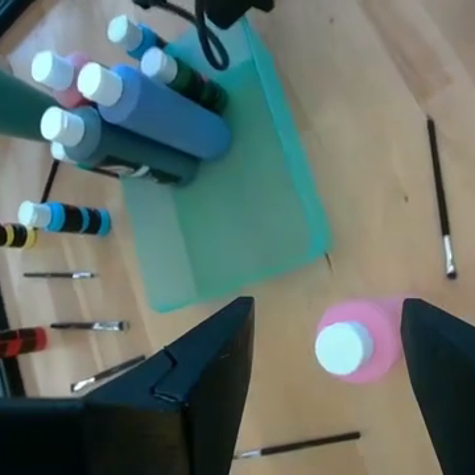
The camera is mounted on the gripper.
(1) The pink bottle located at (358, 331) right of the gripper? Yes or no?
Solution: yes
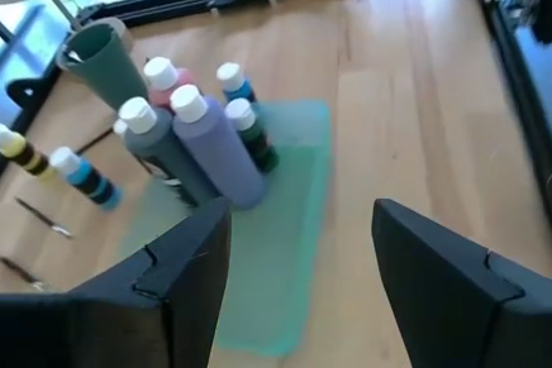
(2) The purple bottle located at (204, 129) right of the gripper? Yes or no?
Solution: no
